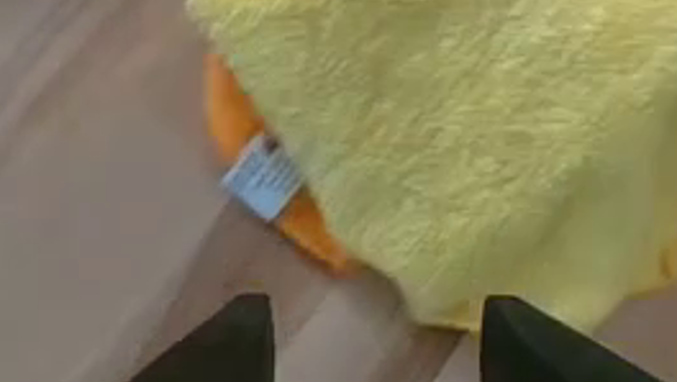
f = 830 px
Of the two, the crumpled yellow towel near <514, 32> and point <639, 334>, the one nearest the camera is the crumpled yellow towel near <514, 32>.
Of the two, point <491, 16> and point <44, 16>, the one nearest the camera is point <491, 16>.
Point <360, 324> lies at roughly 27.0 cm from the camera.
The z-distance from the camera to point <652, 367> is 28.6 cm.
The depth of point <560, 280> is 25.7 cm.
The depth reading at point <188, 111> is 27.8 cm.
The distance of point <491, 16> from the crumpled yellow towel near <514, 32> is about 0.8 cm.
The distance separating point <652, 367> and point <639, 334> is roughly 1.2 cm.
